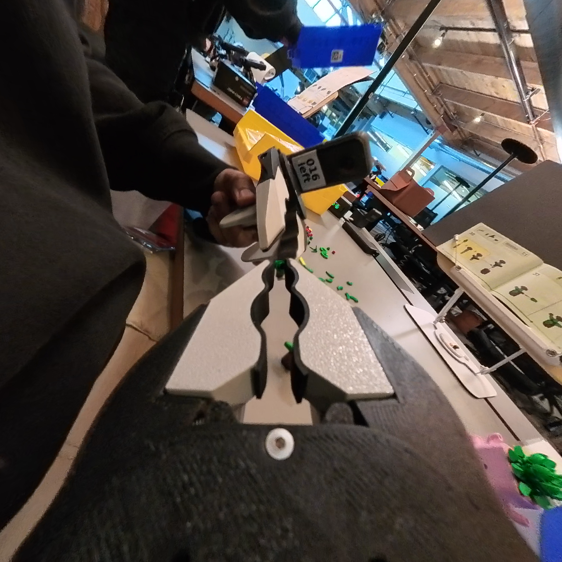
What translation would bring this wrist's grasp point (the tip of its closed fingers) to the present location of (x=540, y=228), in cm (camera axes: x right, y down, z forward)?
(50.0, -8.7, 30.2)

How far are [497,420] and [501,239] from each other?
34.6cm

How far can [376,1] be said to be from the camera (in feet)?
15.67

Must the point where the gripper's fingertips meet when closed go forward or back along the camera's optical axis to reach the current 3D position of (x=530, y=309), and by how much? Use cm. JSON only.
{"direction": "forward", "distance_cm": 25.1}

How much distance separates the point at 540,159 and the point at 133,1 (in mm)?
7198

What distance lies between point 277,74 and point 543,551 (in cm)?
285.6

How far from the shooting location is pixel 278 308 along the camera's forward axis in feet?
0.94

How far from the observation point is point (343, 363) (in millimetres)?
71

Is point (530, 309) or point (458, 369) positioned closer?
point (530, 309)

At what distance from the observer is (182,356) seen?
73mm

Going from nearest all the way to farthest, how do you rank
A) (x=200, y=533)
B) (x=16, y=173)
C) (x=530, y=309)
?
(x=200, y=533), (x=16, y=173), (x=530, y=309)

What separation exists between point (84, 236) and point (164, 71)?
89.4 cm

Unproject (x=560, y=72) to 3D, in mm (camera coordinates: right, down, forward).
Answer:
(2789, -2078, 2349)

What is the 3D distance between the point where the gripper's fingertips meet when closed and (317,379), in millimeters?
95

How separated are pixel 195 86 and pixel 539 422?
4.48 m

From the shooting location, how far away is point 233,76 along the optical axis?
0.78 meters

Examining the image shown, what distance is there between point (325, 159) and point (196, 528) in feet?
0.91

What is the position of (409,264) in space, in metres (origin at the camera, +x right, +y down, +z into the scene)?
(1.079, -0.142, 1.983)

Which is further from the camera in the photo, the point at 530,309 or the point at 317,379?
the point at 530,309

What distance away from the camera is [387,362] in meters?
0.07

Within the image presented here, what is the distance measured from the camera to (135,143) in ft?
0.83

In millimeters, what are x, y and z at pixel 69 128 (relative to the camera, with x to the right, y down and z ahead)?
(-110, -79, 122)

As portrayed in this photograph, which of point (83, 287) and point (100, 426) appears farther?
point (83, 287)

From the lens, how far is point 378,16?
490.7 centimetres

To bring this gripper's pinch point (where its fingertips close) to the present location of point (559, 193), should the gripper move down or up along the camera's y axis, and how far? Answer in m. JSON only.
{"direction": "up", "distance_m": 0.159}

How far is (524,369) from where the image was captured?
187.4 cm

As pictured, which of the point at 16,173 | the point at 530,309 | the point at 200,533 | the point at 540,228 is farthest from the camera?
the point at 540,228
